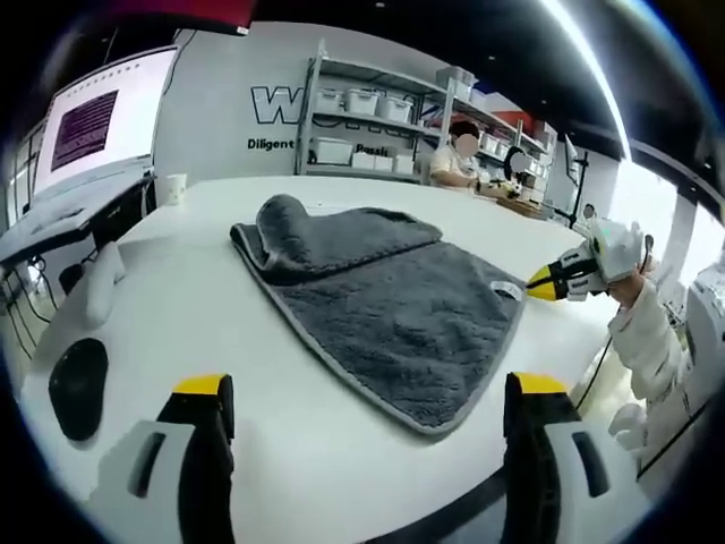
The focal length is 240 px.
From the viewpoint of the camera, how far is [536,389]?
0.073 metres

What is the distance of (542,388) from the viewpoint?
7.3cm

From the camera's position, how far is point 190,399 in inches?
2.83

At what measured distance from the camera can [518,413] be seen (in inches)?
2.62
